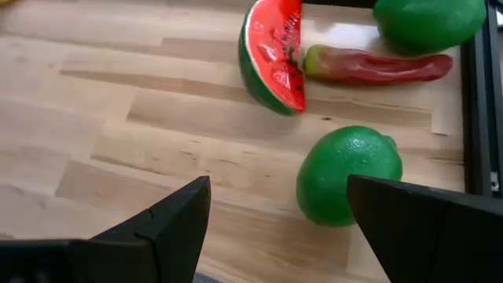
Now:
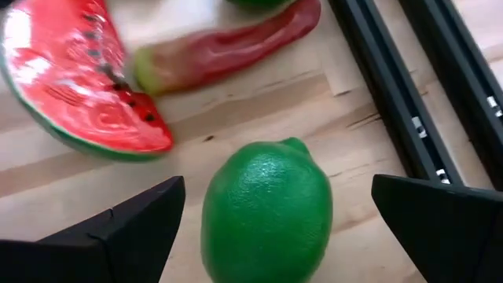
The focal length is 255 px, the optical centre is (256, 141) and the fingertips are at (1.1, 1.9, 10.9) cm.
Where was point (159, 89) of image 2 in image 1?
[315, 73]
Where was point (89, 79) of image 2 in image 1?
[277, 51]
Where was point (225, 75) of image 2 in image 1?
[360, 83]
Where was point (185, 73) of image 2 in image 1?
[335, 70]
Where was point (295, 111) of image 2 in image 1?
[395, 129]
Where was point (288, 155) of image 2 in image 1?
[381, 139]
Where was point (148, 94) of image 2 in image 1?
[303, 75]
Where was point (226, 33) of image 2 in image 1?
[374, 57]
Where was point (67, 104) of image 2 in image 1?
[262, 59]
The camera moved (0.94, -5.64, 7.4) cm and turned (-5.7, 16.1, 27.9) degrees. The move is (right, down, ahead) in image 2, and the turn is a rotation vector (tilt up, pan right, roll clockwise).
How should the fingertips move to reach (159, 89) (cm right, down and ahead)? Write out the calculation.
In image 1: (315, 73)
Lens distortion: small
Without the rotation = (315, 73) rotated by (5.7, -16.1, -27.9) degrees = (200, 43)
Parallax in y = 43 - 89 = -46 px
Pixels from centre = 43 - 141 = -98 px
Depth = (focal length × move down - pixels from centre × move ahead) / parallax = (255 × (-5.64) - (-98) × 7.4) / (-46) = (-1438.2 - (-725.2)) / (-46) = -713 / (-46) = 15.5 cm
Right of the camera = (x - centre x) × depth / focal length = (159 - 256) × 15.5 / 255 = -5.9 cm
Down from the camera = (y - centre y) × depth / focal length = (89 - 141) × 15.5 / 255 = -3.2 cm
From the fingertips = (right, down, depth) - fingertips = (-5.9, -3.2, 15.5) - (1.1, 1.9, 10.9) = (-7.0, -5.1, 4.6) cm
Is that point where the fingertips would close? no
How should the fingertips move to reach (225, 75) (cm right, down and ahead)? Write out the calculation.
In image 1: (360, 83)
Lens distortion: small
Without the rotation = (360, 83) rotated by (5.7, -16.1, -27.9) degrees = (244, 36)
Parallax in y = 36 - 75 = -39 px
Pixels from centre = 36 - 141 = -105 px
Depth = (focal length × move down - pixels from centre × move ahead) / parallax = (255 × (-5.64) - (-105) × 7.4) / (-39) = (-1438.2 - (-777)) / (-39) = -661.2 / (-39) = 17.0 cm
Right of the camera = (x - centre x) × depth / focal length = (225 - 256) × 17.0 / 255 = -2.1 cm
Down from the camera = (y - centre y) × depth / focal length = (75 - 141) × 17.0 / 255 = -4.4 cm
From the fingertips = (right, down, depth) - fingertips = (-2.1, -4.4, 17.0) - (1.1, 1.9, 10.9) = (-3.2, -6.3, 6.1) cm
Is that point where the fingertips would close? no
